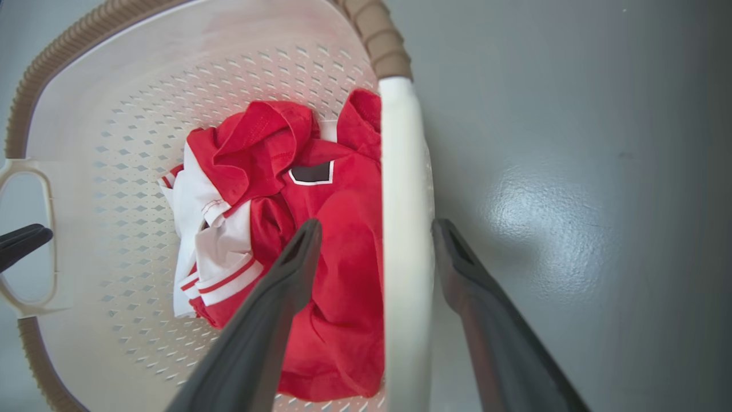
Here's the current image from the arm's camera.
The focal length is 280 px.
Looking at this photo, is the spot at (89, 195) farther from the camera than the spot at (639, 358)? Yes.
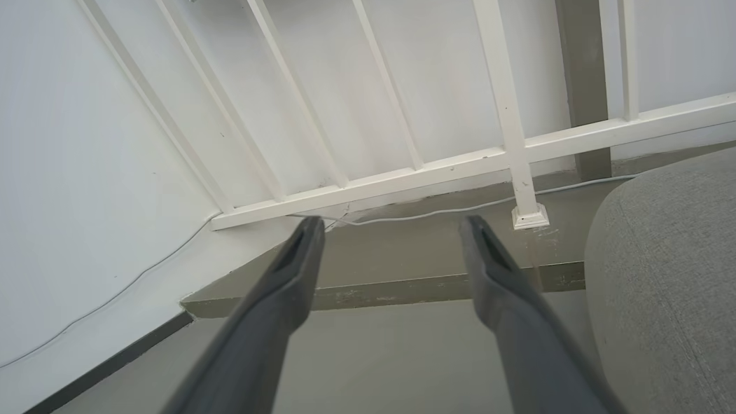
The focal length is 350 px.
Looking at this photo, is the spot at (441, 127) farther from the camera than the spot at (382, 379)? Yes.
